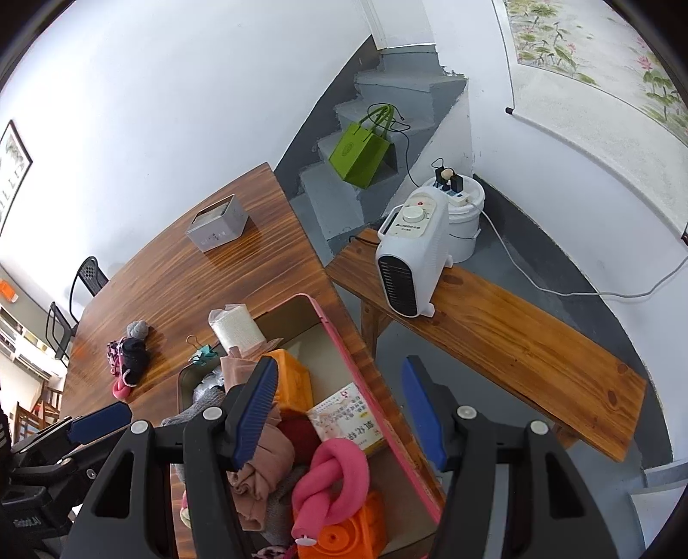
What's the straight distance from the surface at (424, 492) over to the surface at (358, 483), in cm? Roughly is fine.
4cm
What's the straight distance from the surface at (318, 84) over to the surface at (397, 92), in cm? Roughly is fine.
69cm
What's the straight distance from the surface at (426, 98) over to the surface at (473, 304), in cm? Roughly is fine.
91cm
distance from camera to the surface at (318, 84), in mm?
1378mm
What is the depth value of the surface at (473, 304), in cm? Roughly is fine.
56cm
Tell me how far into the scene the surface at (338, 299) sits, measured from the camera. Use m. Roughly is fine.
0.30m
